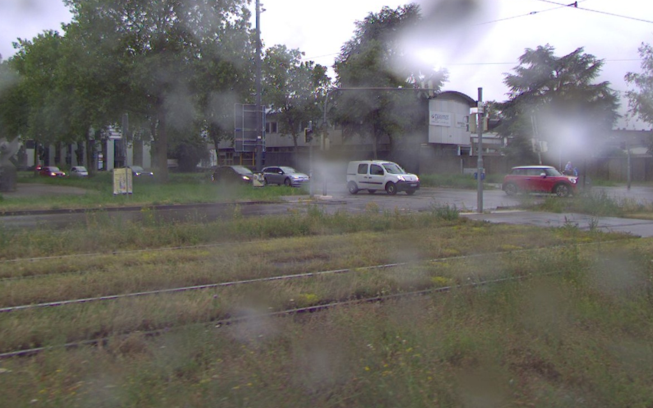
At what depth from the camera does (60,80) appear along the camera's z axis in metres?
36.2

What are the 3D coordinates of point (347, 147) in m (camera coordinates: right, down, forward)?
(2.54, -6.85, 70.10)

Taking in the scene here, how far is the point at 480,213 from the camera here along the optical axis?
51.6ft

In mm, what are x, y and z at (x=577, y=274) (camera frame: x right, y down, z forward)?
(2624, 697, 6183)

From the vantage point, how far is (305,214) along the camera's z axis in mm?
12370

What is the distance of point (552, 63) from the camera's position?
81866 millimetres

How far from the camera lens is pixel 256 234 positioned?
11037 mm

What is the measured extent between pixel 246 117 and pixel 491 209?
17811 millimetres

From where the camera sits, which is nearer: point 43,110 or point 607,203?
point 607,203

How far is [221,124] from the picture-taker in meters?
73.0

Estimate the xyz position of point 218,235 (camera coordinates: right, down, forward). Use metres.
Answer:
(-2.14, 0.60, 10.83)

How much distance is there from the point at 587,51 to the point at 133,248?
81336 millimetres

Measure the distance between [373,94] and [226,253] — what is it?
4754 cm

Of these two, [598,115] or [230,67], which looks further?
[598,115]

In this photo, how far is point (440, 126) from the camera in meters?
63.6

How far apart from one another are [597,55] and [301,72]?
47.0m

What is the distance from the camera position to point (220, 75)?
105 ft

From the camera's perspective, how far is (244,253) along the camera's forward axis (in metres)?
8.26

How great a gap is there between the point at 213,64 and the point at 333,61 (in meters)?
20.3

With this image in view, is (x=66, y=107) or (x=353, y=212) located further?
(x=66, y=107)

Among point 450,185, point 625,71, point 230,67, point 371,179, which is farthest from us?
point 625,71

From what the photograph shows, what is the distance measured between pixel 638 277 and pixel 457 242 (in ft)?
12.8

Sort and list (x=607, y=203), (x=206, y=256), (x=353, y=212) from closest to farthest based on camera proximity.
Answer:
(x=206, y=256)
(x=353, y=212)
(x=607, y=203)
